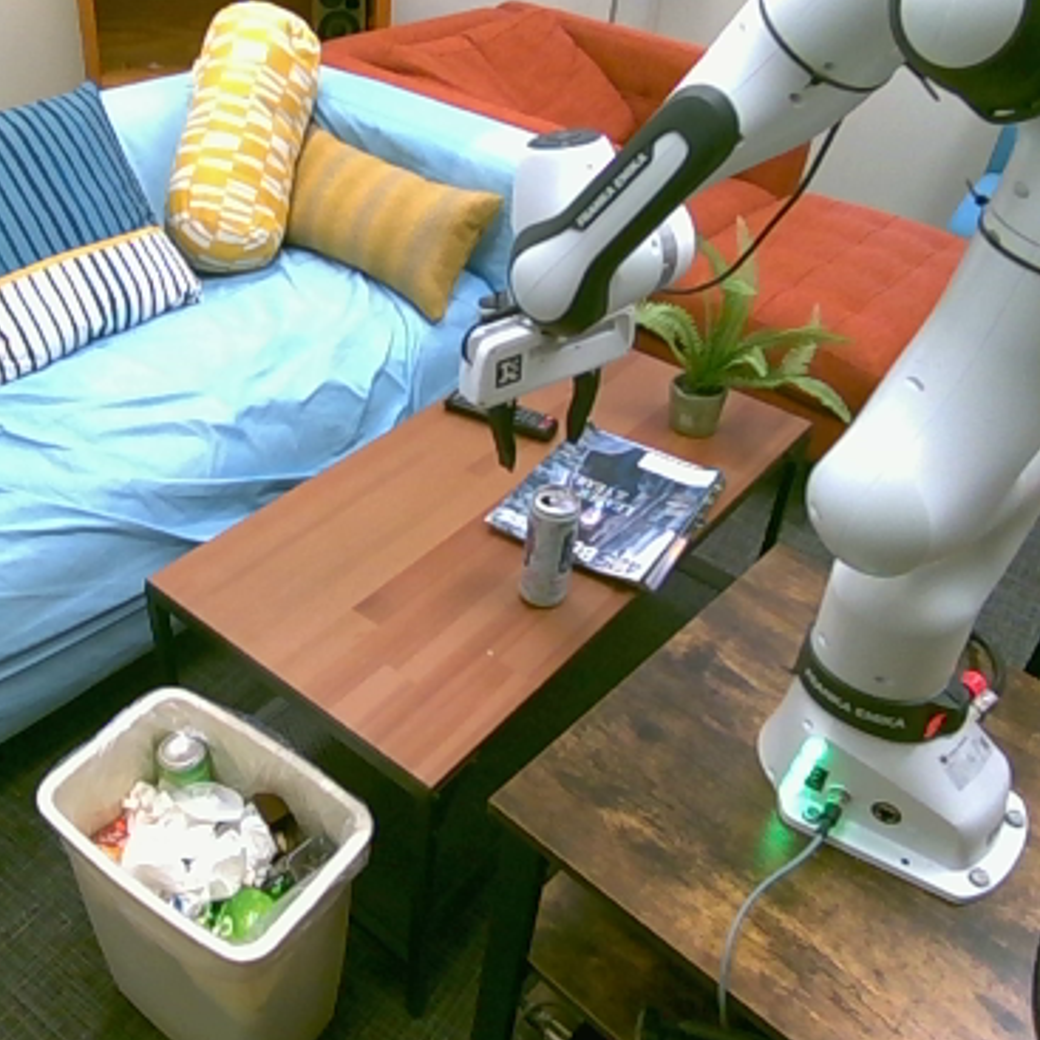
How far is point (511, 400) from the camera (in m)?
1.127
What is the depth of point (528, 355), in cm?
110.2
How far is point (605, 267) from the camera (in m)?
0.884
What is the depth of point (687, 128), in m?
0.796
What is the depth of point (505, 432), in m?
1.149
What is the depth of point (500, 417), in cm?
114.4
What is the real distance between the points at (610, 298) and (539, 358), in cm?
19.1
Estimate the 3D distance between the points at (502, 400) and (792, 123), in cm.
40.7
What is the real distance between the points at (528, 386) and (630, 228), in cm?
28.9
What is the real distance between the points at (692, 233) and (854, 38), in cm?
26.2
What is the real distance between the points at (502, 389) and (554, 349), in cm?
6.7
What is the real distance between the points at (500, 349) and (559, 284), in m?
0.170
